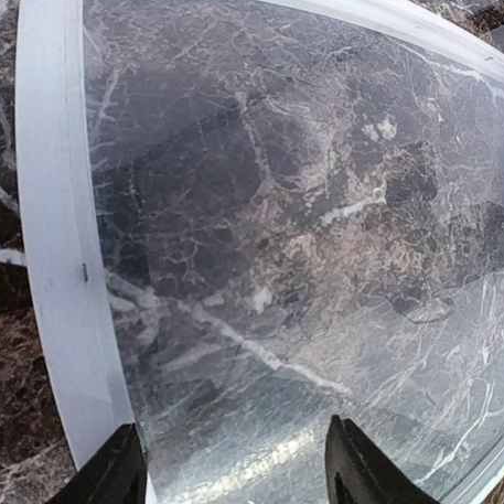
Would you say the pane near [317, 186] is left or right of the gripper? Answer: Right.
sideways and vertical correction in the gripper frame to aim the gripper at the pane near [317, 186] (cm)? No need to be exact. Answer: 3 cm right, 5 cm up.
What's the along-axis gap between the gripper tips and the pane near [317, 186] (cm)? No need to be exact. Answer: 8 cm.
